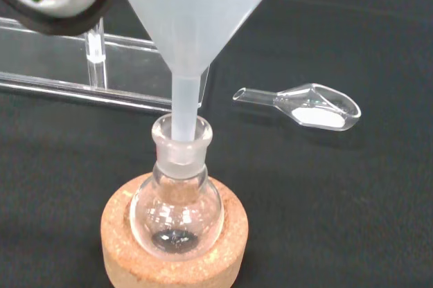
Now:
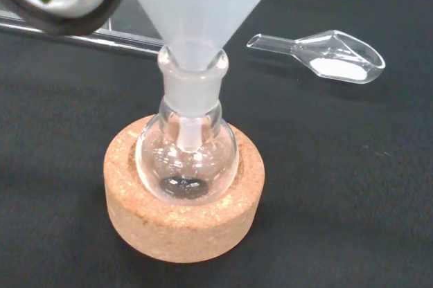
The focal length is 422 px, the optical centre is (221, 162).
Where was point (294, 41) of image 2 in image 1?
[276, 94]
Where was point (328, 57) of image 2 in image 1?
[308, 107]
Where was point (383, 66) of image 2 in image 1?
[359, 114]
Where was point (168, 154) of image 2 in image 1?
[160, 213]
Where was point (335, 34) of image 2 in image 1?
[313, 88]
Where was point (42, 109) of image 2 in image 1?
[43, 168]
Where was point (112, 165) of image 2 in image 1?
[108, 225]
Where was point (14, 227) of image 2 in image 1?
[19, 284]
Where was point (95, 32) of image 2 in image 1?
[92, 89]
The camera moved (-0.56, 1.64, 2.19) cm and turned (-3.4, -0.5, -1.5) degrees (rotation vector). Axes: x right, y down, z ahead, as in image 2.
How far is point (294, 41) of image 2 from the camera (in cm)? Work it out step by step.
In image 1: (276, 94)
Lens distortion: small
Corrected for the turn = (276, 94) rotated by (3.4, 0.5, 1.5) degrees = (283, 69)
Parallax in y = 69 - 41 = 28 px
Pixels from centre = 69 - 162 = -93 px
Depth = (focal length * move down - pixels from centre * move ahead) / parallax = (422 * 1.64 - (-93) * 2.19) / 28 = (692.08 - (-203.67)) / 28 = 895.75 / 28 = 32.0 cm
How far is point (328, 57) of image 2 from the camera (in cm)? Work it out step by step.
In image 1: (308, 107)
Lens distortion: small
Corrected for the turn = (308, 107) rotated by (3.4, 0.5, 1.5) degrees = (314, 84)
Parallax in y = 84 - 57 = 27 px
Pixels from centre = 84 - 162 = -78 px
Depth = (focal length * move down - pixels from centre * move ahead) / parallax = (422 * 1.64 - (-78) * 2.19) / 27 = (692.08 - (-170.82)) / 27 = 862.9 / 27 = 32.0 cm
